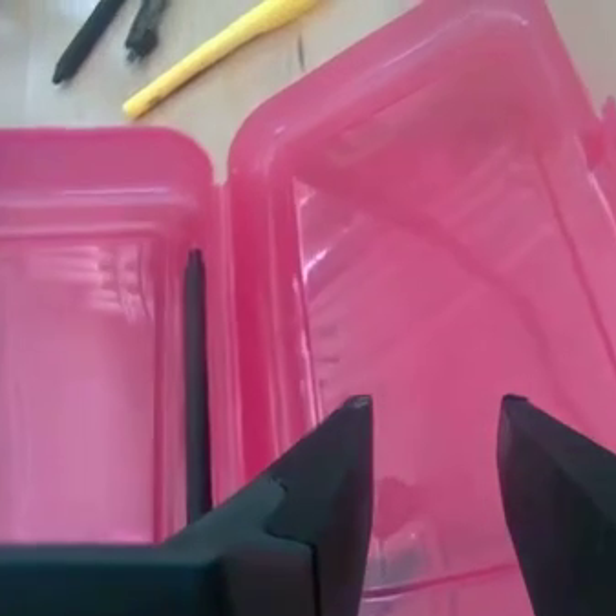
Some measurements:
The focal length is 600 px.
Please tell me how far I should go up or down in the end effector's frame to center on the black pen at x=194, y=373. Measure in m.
down 0.042 m

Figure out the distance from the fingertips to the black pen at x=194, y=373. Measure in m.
0.149 m

